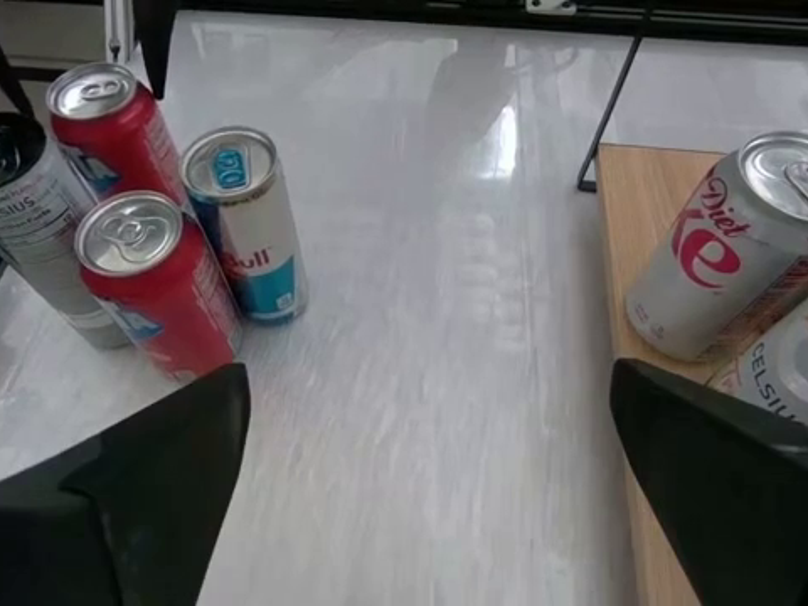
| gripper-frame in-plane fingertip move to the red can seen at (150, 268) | 4.7 inches left; 0.8 inches down |
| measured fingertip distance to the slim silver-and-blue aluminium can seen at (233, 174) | 8.1 inches |
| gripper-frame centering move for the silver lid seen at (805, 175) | 6.7 inches right; 1.0 inches up |
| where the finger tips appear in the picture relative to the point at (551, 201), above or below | below |
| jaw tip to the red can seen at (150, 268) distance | 7.7 inches |
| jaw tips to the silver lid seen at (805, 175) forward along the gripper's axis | 5.4 inches |
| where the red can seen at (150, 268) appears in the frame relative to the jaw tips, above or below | above |
